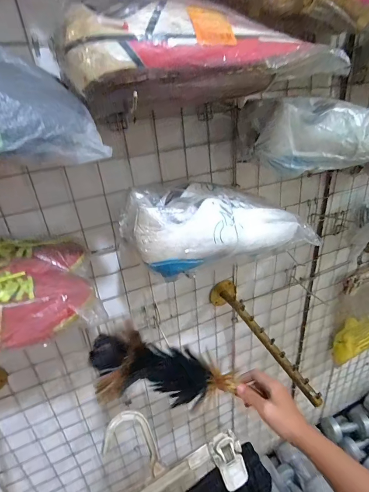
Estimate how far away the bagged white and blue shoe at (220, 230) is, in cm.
44.3
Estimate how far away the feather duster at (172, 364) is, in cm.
42.4
